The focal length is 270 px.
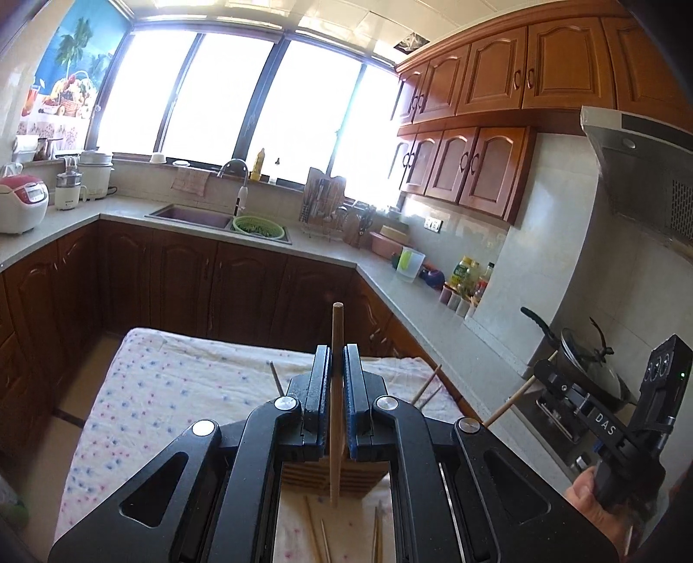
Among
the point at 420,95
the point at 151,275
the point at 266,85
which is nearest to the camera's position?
the point at 151,275

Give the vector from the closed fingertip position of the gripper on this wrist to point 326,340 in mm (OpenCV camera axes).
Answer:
(-42, 295, 1421)

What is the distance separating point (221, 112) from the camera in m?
1.511

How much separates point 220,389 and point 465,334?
33.50 inches

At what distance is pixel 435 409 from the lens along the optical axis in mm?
557

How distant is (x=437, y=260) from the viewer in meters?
1.595

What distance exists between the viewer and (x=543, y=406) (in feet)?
1.728

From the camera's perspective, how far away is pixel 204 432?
61 mm

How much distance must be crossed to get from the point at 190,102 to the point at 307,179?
1118mm

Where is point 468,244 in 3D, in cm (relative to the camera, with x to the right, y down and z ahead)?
(75.8, -22.7, 135.9)

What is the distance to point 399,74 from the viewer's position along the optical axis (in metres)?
1.563

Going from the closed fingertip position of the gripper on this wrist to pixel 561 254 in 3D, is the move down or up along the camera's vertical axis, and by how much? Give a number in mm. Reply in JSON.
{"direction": "up", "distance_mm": 133}

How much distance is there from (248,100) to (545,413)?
231.1 centimetres

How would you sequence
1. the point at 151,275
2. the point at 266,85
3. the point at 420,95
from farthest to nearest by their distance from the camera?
the point at 266,85 → the point at 420,95 → the point at 151,275

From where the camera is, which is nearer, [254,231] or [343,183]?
[254,231]

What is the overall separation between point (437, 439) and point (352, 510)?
36.4cm

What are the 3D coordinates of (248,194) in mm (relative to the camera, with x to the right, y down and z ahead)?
(-553, -584, 1614)

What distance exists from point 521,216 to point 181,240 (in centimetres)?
148.6

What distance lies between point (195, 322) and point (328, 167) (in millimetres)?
1405

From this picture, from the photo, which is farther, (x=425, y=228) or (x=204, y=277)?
(x=425, y=228)

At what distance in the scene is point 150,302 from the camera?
1.198m

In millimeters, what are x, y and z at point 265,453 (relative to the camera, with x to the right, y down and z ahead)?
(-17, 43, 57)

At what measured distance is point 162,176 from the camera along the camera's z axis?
1.418 meters

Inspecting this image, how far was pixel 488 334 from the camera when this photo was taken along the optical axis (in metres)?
0.897

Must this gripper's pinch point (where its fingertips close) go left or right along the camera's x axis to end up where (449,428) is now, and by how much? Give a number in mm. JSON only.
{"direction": "right", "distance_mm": 37}

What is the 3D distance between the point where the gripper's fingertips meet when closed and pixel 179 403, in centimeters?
39.7
